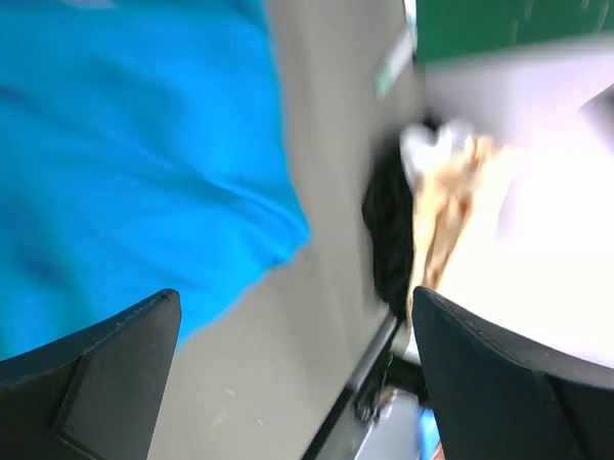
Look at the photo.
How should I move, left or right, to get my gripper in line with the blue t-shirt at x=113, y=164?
Left
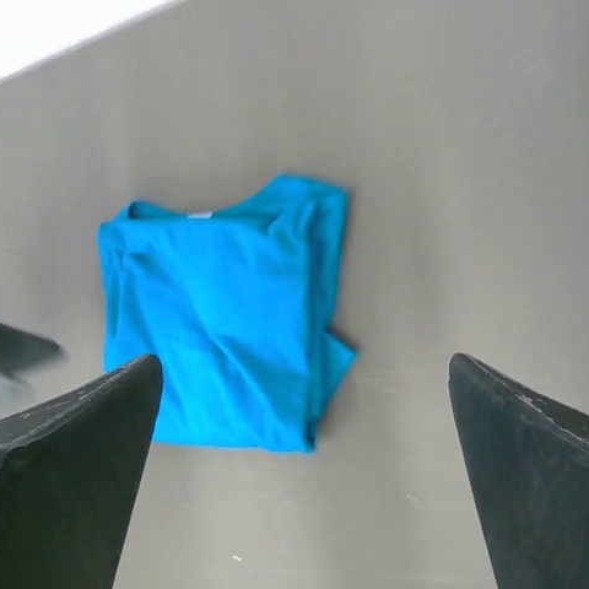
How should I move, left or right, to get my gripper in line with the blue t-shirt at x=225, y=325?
Left
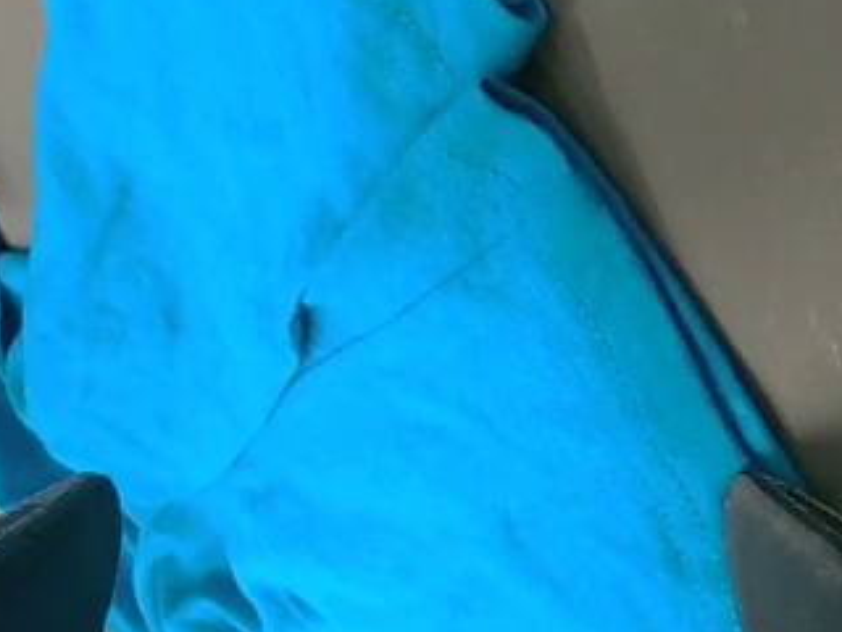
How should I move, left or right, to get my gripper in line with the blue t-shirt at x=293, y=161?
Left
